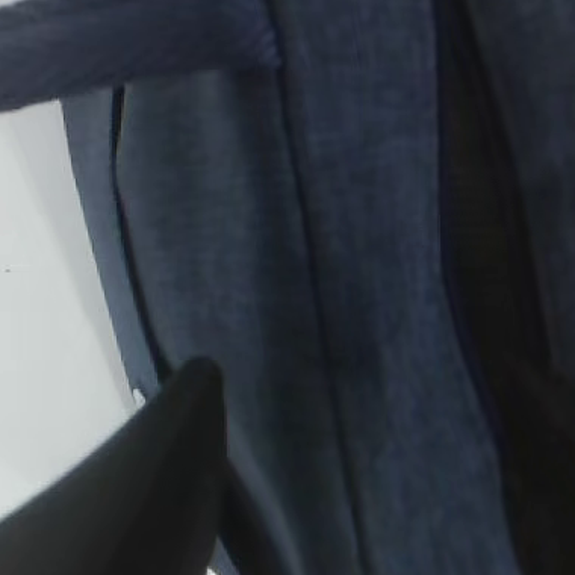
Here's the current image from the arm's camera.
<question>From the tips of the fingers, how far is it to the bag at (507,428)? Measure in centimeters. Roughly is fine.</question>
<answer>2</answer>
